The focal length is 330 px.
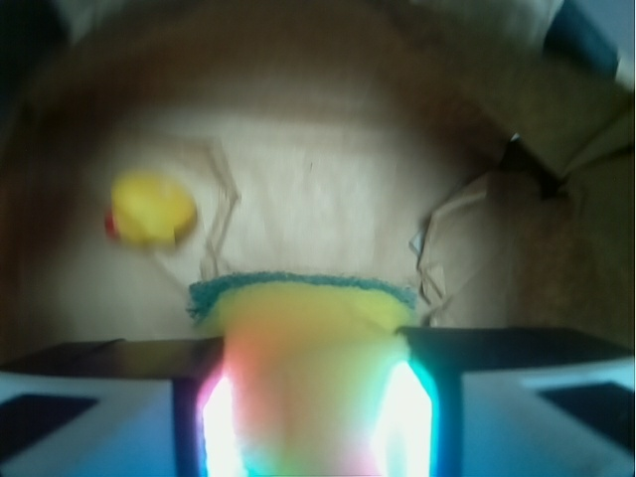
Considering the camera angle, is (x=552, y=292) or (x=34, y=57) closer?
(x=34, y=57)

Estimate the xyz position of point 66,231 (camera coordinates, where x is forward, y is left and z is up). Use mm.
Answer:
(141, 106, 5)

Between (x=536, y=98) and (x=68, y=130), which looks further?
(x=68, y=130)

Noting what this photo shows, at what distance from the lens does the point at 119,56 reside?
0.404 ft

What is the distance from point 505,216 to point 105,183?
203 mm

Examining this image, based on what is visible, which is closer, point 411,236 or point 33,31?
point 33,31

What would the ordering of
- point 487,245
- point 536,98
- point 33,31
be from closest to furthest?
point 33,31
point 536,98
point 487,245

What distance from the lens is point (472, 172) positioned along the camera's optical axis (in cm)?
17.5

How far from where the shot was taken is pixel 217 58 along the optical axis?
0.139 m

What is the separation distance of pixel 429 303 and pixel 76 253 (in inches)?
6.82

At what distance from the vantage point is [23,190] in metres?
0.137

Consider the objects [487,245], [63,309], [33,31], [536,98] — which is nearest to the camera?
[33,31]

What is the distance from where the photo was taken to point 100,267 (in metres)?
0.143

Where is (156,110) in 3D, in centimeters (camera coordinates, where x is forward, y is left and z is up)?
(14.7, 6.7, 6.1)

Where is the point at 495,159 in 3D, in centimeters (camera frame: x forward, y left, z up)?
(17.4, -10.5, 4.6)

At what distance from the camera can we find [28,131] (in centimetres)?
13.5

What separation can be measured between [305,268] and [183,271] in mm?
57

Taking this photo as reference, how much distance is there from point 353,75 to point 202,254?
0.109 meters

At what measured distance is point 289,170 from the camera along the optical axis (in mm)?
161

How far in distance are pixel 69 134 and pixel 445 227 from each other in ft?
0.623

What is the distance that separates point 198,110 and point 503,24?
12.4 centimetres

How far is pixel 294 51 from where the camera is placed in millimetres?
140

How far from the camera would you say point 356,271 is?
6.55 inches
